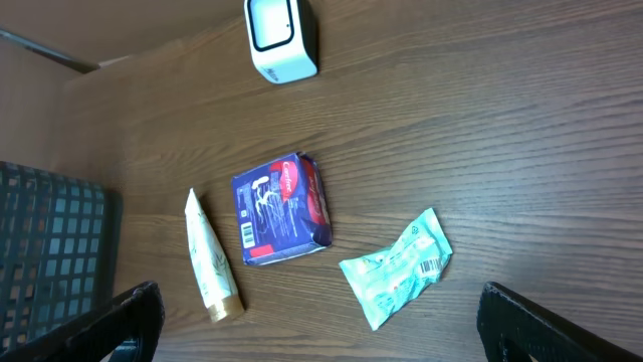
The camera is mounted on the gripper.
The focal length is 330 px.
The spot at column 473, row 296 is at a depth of 35.5 cm.
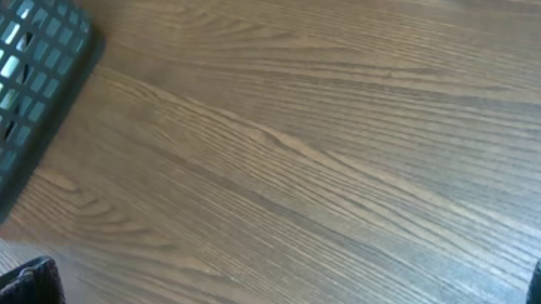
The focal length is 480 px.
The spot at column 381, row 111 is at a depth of 50.2 cm.
